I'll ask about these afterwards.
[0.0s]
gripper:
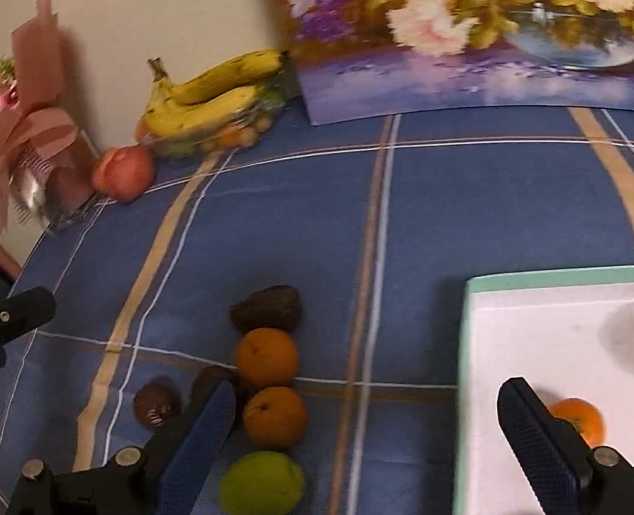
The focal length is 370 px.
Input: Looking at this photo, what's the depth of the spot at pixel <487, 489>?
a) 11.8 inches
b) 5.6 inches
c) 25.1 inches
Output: b
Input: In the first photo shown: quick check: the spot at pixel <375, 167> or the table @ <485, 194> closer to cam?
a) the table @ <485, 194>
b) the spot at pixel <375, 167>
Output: a
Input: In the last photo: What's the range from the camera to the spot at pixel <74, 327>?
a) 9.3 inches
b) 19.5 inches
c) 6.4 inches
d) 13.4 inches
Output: d
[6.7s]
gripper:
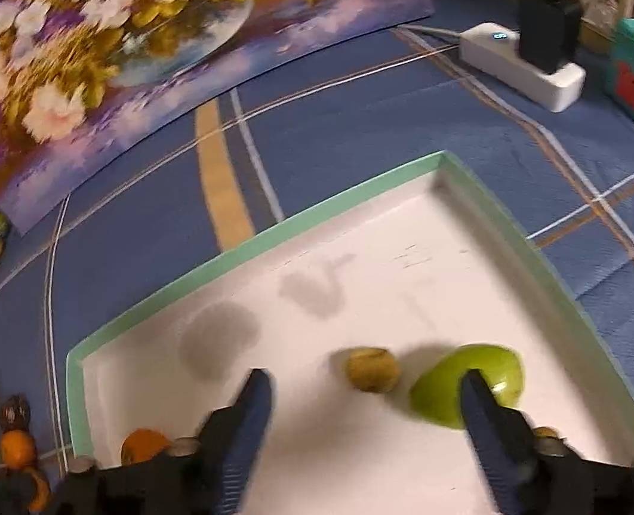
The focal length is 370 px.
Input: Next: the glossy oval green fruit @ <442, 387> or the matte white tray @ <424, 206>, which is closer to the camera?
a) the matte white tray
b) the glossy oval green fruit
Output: b
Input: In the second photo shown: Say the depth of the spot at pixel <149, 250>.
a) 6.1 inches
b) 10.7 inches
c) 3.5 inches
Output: b
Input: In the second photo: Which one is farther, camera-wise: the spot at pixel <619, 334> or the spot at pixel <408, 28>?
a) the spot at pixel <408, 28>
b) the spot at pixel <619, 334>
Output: a
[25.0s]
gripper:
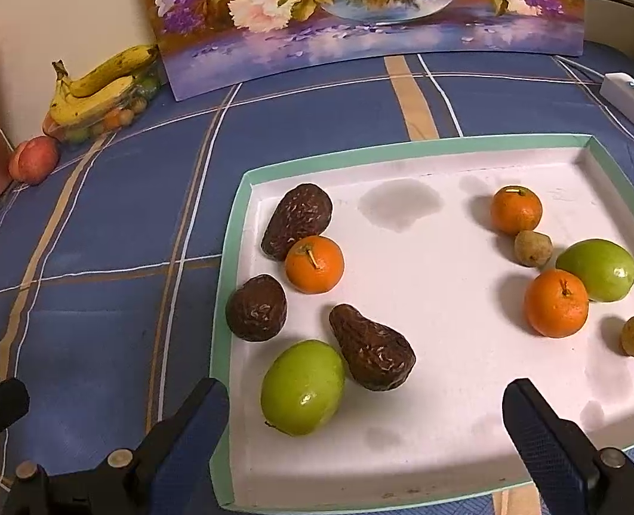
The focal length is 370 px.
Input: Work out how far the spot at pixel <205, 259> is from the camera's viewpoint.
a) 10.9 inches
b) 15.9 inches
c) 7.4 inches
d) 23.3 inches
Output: a
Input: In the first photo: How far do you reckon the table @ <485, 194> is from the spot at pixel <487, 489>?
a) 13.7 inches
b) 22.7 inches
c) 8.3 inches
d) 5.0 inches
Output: c
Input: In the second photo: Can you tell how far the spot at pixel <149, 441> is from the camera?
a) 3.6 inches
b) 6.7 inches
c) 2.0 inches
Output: b
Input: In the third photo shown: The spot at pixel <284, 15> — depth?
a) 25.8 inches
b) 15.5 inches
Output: b
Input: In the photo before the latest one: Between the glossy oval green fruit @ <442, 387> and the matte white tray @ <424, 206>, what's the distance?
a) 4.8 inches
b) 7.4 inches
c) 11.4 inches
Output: a
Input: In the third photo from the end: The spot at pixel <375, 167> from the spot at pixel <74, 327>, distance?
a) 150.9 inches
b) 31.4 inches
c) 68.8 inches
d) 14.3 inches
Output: d
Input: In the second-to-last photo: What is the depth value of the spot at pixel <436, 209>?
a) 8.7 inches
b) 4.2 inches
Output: a
